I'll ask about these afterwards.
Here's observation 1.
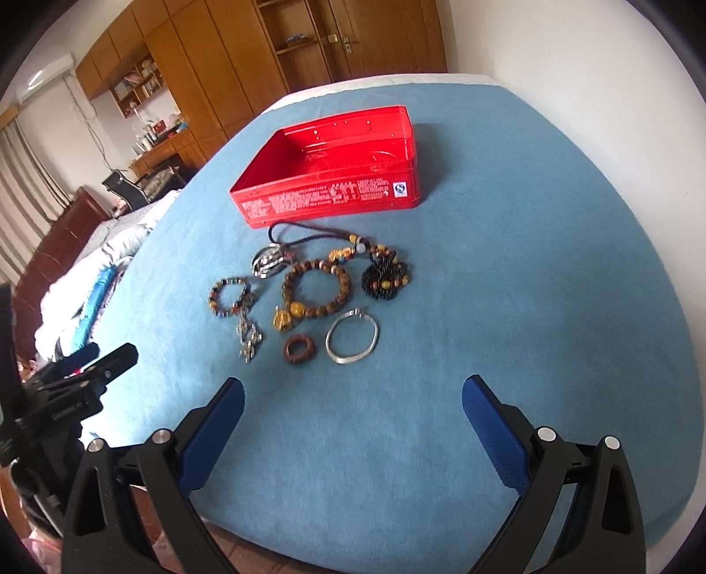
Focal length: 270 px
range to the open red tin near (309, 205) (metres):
0.321
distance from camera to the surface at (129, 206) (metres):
1.778
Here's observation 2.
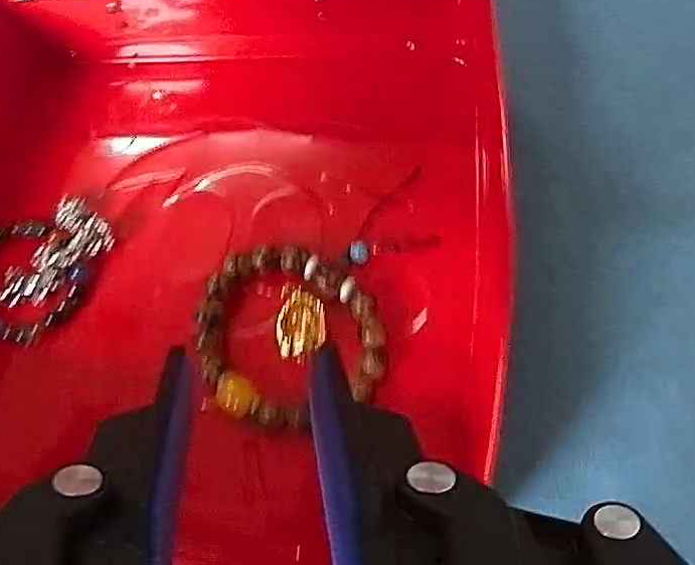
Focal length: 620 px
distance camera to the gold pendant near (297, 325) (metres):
0.230
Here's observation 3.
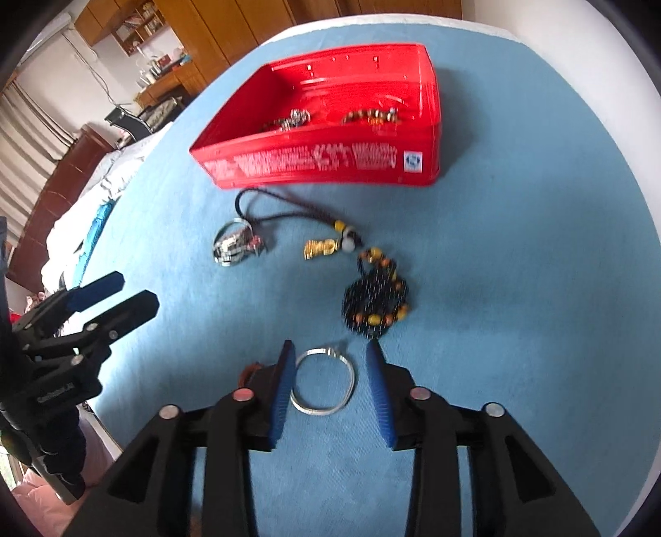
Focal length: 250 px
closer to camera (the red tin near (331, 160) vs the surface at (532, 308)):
surface at (532, 308)
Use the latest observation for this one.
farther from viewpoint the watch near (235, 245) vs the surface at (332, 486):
watch near (235, 245)
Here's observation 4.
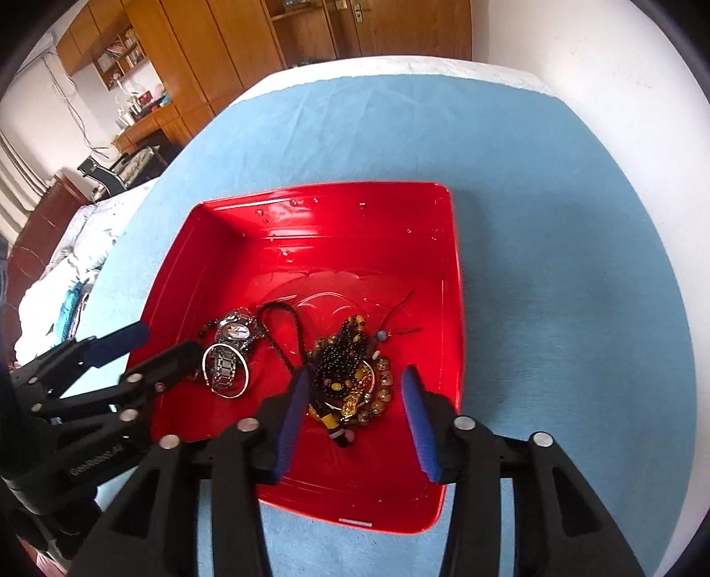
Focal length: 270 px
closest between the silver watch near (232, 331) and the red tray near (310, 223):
silver watch
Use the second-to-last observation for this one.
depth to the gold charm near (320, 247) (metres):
0.199
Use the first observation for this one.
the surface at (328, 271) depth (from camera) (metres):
0.276
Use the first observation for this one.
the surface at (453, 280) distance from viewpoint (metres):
0.239
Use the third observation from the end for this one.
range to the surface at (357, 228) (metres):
0.247
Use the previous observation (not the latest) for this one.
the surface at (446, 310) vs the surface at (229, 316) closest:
surface at (446, 310)
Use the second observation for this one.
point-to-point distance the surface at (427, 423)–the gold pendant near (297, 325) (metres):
0.061
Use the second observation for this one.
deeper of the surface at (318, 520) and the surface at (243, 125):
surface at (243, 125)
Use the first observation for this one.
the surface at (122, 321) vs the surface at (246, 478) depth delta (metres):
0.159
